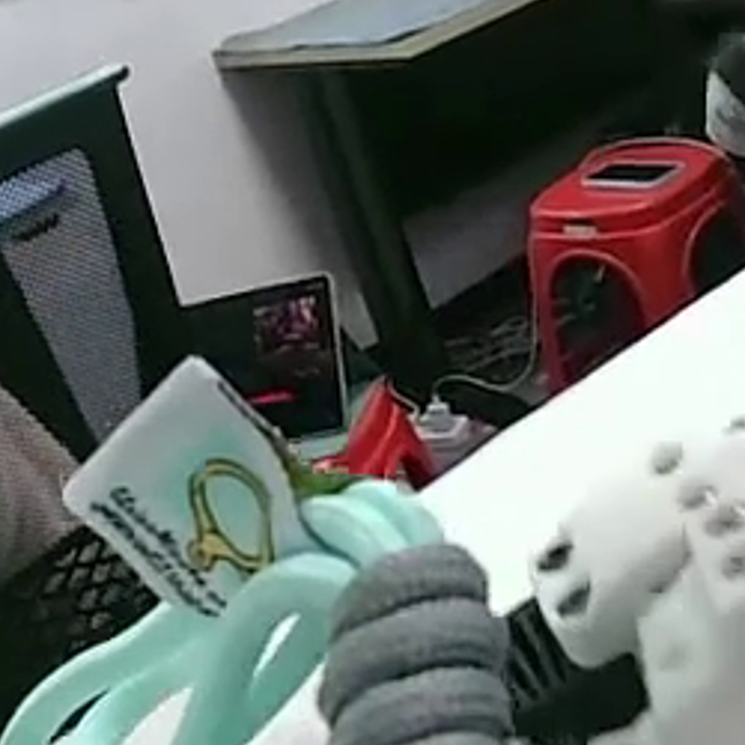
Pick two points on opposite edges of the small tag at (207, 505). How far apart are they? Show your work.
Real span: about 2.3 cm
Opposite edges: (125, 423), (266, 564)
Span in the image = sqrt((266 - 125)^2 + (564 - 423)^2) = 199 px
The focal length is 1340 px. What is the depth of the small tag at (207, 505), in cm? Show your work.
Depth = focal length * real span / span in the image = 1340 * 2.3 / 199 = 15.5 cm
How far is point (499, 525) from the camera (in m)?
0.631
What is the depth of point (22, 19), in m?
2.195
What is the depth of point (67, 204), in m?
0.803
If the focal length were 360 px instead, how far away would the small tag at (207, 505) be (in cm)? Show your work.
Depth = focal length * real span / span in the image = 360 * 2.3 / 199 = 4.2 cm
